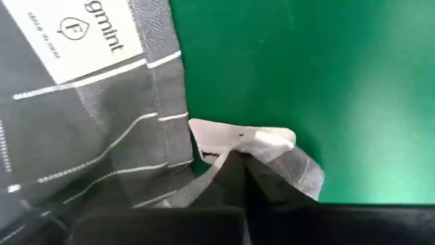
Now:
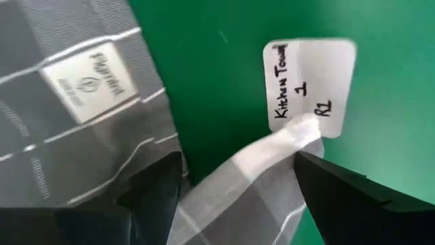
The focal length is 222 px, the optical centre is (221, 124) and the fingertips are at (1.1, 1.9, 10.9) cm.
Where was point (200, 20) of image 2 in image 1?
out of view
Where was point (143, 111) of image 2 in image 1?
[148, 79]
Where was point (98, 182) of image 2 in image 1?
[77, 161]
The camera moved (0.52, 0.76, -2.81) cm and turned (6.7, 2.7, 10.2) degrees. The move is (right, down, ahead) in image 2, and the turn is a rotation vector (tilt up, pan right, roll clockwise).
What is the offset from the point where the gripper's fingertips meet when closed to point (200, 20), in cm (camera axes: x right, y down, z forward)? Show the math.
Same point in image 1: out of view, so can't triangulate
Depth by eye: about 9.3 cm
Right of the camera = (x - centre x) * depth / focal length = (200 - 221) * 9.3 / 222 = -0.9 cm
Down from the camera = (y - centre y) * depth / focal length = (20 - 124) * 9.3 / 222 = -4.4 cm
From the fingertips = (right, down, depth) - fingertips = (-0.9, -4.4, 9.3) - (1.1, 1.9, 10.9) = (-2.0, -6.3, -1.6) cm
Would closing now pinch that exact spot? no
